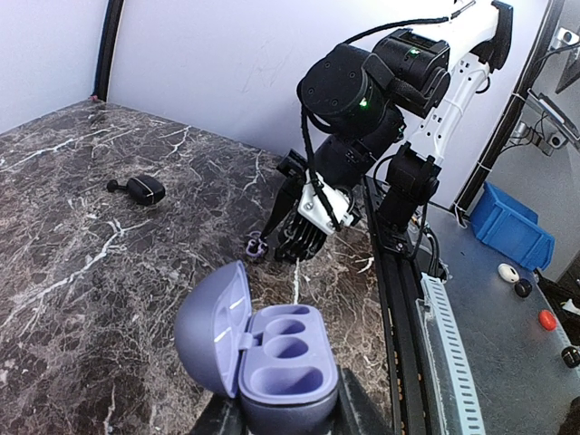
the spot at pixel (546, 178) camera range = 81.8 cm.
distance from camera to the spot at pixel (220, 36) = 62.4 cm.
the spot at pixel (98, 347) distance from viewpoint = 21.3 cm.
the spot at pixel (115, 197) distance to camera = 38.0 cm.
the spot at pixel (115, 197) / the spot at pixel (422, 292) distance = 45.8 cm.
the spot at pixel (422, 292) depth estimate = 42.2 cm.
